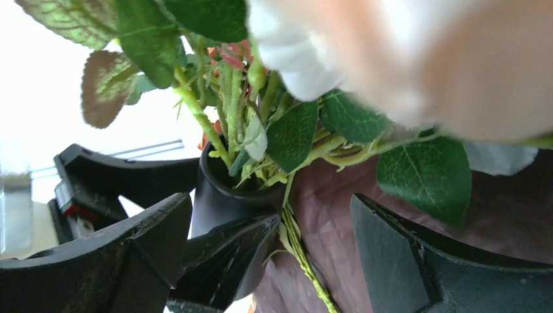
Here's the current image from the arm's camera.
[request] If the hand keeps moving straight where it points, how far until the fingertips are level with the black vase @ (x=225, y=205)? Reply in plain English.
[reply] Ignoring sideways offset, the black vase @ (x=225, y=205) is ahead of the fingertips along the gripper's axis by 2.8 centimetres.
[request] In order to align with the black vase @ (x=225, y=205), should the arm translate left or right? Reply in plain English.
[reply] With the gripper as reference, the black vase @ (x=225, y=205) sits to the left.
